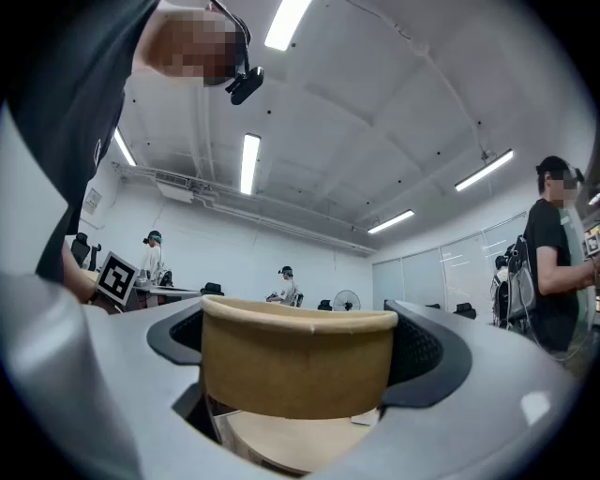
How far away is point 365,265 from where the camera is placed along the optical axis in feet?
15.558

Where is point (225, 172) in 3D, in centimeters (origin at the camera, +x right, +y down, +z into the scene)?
(-190.9, -164.6, 315.6)

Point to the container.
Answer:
(297, 367)

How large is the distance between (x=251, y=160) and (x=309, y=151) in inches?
54.00

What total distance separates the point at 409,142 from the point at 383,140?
0.550 metres

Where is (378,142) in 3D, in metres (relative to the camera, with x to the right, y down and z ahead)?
(1.483, -1.821, 2.214)

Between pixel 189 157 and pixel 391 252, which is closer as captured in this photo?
pixel 189 157

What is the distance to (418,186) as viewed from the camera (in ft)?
8.650

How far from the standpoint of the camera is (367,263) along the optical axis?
4829 mm

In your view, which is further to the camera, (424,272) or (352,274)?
(352,274)

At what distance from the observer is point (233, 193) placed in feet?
10.539

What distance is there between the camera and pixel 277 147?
2572mm

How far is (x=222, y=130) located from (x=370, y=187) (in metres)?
3.595

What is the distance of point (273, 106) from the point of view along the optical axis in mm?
1806

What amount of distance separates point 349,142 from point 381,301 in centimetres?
452.4

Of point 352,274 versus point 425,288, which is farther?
point 352,274

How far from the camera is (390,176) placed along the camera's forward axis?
9.519 feet

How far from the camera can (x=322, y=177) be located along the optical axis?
3.285m
